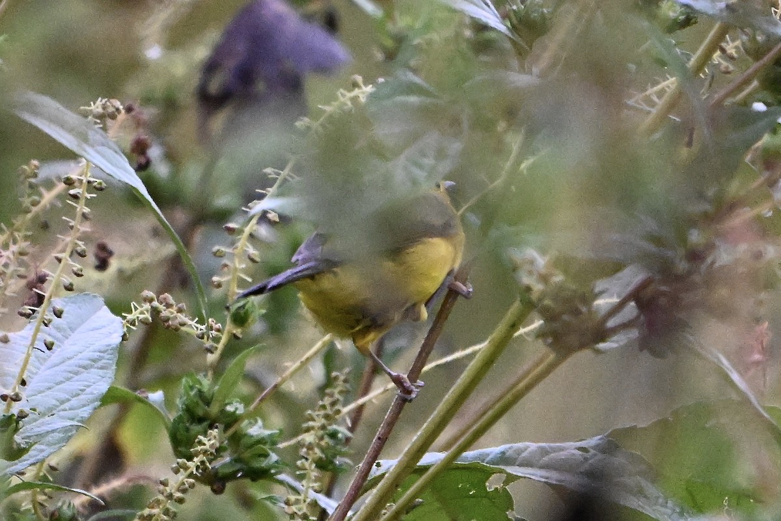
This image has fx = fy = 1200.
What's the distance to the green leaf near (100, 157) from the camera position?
That's 416 mm.
